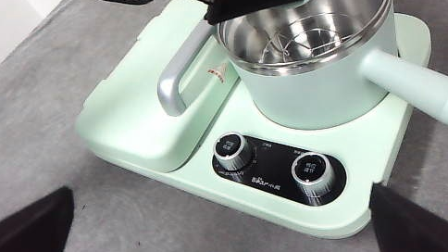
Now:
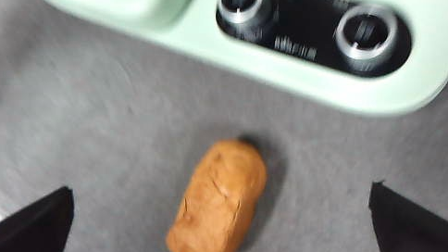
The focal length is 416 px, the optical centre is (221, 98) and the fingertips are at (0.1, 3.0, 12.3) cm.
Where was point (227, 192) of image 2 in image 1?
out of view
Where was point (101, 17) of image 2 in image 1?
[130, 161]
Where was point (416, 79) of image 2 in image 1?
[350, 205]
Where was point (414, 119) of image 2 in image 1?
[362, 250]
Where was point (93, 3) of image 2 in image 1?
[127, 149]
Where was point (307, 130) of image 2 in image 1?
out of view
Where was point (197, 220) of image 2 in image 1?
out of view
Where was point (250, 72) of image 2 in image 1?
[232, 200]
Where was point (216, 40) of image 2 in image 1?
[210, 177]
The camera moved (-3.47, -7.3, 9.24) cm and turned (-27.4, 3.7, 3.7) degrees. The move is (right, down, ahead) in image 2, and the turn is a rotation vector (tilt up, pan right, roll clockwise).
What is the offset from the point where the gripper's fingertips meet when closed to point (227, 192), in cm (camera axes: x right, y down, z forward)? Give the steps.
Same point in image 1: out of view, so can't triangulate
Estimated depth ≈ 28.1 cm
Right of the camera = (x - centre x) * depth / focal length = (227 - 221) * 28.1 / 416 = 0.4 cm
Down from the camera = (y - centre y) * depth / focal length = (192 - 98) * 28.1 / 416 = 6.3 cm
From the fingertips = (right, down, depth) - fingertips = (0.4, 6.3, 28.1) - (0.1, 3.0, 12.3) = (0.3, 3.3, 15.8) cm
Would the fingertips close on that exact spot? no
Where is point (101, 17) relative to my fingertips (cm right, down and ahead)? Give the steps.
Same point in image 1: (130, 161)
Lens distortion: small
Corrected for the turn = (130, 161) rotated by (27.4, -3.7, -3.7) degrees = (94, -37)
Disparity in y = -37 - 17 = -54 px
Pixels from centre = -37 - 98 = -135 px
Depth = (focal length * move down - pixels from centre * move ahead) / disparity = (416 * (-7.3) - (-135) * 9.24) / (-54) = (-3036.8 - (-1247.4)) / (-54) = -1789.4 / (-54) = 33.1 cm
Right of the camera = (x - centre x) * depth / focal length = (101 - 221) * 33.1 / 416 = -9.5 cm
Down from the camera = (y - centre y) * depth / focal length = (17 - 98) * 33.1 / 416 = -6.4 cm
From the fingertips = (right, down, depth) - fingertips = (-9.5, -6.4, 33.1) - (0.1, 3.0, 12.3) = (-9.6, -9.4, 20.8) cm
Would the fingertips close on that exact spot? no
